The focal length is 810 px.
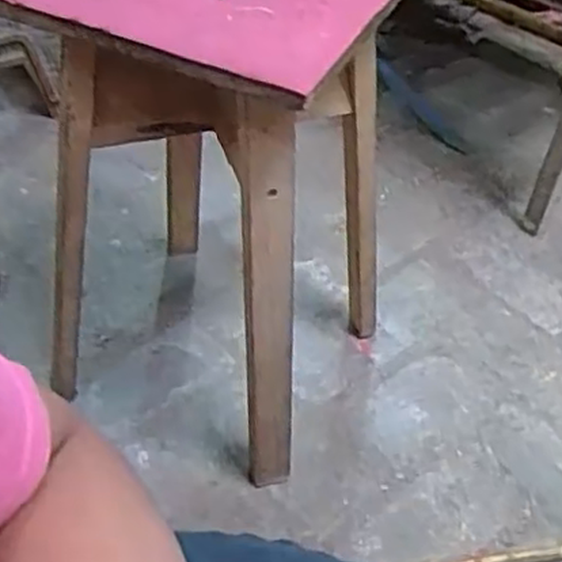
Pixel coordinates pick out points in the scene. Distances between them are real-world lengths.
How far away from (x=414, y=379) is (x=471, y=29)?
1040 mm

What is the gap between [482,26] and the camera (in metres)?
1.700

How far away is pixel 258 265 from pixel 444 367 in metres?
0.398

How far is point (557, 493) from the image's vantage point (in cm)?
86.5

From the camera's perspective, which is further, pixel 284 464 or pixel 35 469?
pixel 284 464

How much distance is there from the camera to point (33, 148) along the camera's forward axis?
1.201 meters

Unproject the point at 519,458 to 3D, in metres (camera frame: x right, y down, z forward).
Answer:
(0.261, 0.194, 0.887)

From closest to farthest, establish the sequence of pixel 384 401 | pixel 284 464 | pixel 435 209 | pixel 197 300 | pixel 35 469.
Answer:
pixel 35 469
pixel 284 464
pixel 384 401
pixel 197 300
pixel 435 209

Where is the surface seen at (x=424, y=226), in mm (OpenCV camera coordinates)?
(204, -79, 1145)

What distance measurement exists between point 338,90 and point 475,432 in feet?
1.378

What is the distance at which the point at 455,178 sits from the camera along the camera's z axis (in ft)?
4.056

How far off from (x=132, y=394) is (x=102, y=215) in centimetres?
32.0

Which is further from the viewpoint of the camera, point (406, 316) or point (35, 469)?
point (406, 316)

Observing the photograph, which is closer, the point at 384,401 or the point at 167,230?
the point at 384,401

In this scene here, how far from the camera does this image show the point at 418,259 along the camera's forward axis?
1.101 metres

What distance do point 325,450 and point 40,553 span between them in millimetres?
558

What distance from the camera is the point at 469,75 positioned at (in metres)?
1.522

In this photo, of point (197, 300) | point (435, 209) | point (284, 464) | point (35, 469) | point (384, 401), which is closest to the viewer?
point (35, 469)

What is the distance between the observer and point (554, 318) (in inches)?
41.53

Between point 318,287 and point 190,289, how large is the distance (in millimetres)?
165

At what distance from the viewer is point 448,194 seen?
120.9 cm

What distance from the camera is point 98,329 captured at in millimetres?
981

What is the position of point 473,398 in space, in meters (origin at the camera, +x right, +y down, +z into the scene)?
(0.224, 0.137, 0.944)
